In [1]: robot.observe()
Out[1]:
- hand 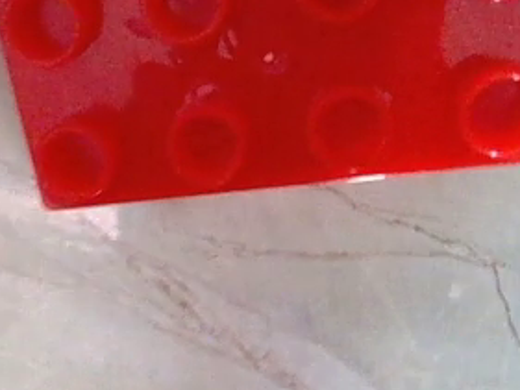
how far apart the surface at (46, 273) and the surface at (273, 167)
Just about 5.1 cm.
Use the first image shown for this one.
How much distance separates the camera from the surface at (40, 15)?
Its depth is about 8.3 cm.
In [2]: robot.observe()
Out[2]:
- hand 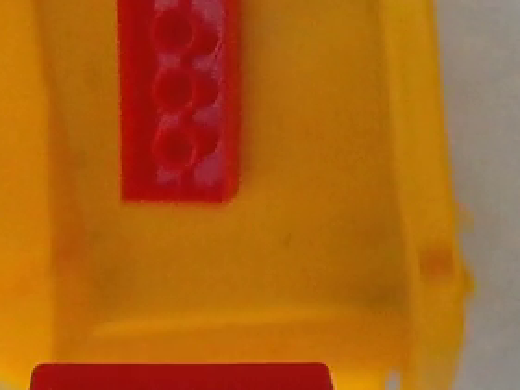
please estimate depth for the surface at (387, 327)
About 21.7 cm.
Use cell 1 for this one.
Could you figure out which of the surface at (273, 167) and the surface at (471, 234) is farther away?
The surface at (471, 234), by depth.
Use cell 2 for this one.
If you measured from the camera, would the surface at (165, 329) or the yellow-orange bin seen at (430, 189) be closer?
The yellow-orange bin seen at (430, 189), I think.
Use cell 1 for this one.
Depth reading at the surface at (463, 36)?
It's roughly 8.1 cm from the lens.
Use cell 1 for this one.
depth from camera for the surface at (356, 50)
The depth is 8.2 cm.
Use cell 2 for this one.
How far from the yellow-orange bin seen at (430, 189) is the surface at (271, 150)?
approx 8.3 cm
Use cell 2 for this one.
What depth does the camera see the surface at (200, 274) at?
That's 23.7 cm.
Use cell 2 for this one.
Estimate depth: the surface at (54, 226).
About 22.1 cm from the camera.
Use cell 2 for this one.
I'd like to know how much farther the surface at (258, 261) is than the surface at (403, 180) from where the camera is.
7.9 cm more distance.
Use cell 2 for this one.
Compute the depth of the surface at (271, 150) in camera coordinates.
About 22.8 cm from the camera.
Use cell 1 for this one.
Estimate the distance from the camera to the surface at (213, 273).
11.6 cm from the camera.
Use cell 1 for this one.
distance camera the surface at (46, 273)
I'd say 11.8 cm.
